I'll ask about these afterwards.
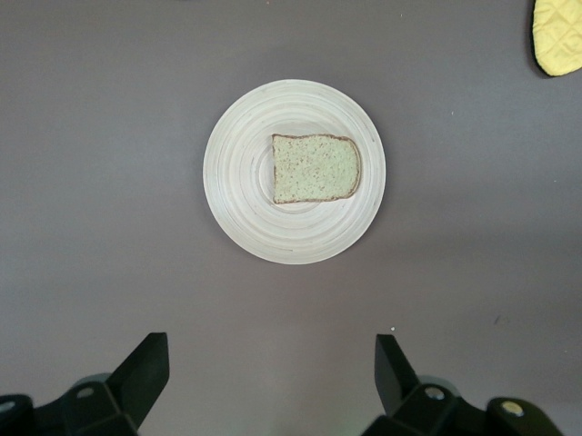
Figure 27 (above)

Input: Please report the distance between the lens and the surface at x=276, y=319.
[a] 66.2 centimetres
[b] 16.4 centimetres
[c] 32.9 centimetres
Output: a
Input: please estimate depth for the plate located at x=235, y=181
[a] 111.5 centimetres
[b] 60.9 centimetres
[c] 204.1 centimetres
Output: b
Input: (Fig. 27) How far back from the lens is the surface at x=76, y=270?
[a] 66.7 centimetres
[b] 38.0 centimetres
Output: a
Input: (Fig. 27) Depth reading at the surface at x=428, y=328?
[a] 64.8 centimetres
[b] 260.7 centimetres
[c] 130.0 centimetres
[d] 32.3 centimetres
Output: a
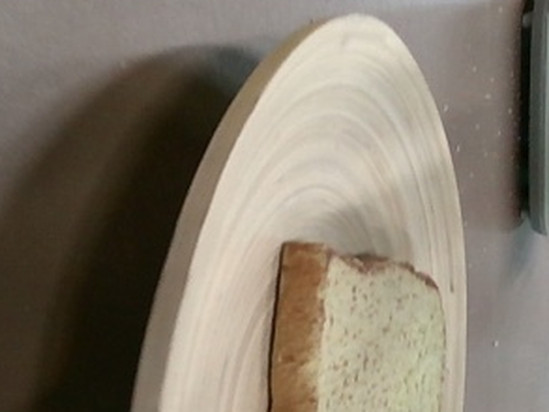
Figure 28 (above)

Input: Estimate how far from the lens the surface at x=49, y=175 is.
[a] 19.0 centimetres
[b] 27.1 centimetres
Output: a
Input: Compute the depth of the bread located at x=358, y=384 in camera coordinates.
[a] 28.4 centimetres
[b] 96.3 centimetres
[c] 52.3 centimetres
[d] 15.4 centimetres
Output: a
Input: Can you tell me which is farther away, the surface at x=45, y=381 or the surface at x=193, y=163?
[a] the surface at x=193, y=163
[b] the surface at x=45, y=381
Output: a
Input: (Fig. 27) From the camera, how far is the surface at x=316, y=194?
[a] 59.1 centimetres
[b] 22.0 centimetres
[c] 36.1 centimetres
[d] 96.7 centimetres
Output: a
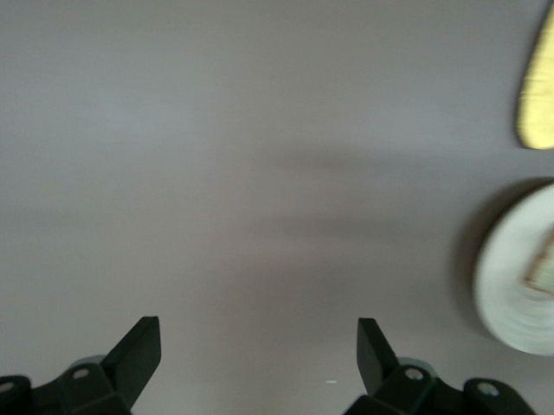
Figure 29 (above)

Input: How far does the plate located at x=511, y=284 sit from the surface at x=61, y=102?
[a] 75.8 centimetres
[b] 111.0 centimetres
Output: a
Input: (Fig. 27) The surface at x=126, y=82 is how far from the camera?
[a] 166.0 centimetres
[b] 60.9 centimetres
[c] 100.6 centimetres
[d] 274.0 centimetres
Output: b
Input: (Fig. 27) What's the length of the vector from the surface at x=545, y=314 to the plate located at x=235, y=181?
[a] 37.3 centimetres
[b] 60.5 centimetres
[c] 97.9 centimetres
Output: b
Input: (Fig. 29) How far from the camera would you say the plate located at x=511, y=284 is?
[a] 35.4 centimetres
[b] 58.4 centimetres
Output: b
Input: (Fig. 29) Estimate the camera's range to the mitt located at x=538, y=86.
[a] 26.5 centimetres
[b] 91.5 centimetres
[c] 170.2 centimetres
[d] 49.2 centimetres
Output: d
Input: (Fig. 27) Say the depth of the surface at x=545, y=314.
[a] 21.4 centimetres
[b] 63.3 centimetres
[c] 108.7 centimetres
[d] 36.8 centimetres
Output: b
